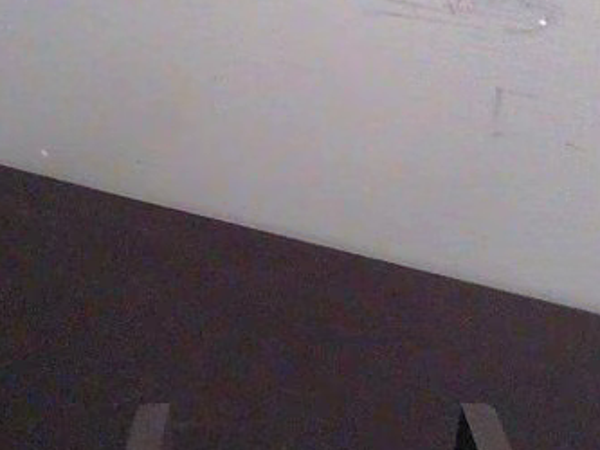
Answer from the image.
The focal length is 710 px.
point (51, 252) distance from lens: 369 millimetres
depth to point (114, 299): 349 millimetres
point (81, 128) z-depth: 418 millimetres
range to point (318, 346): 349 millimetres
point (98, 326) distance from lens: 332 millimetres
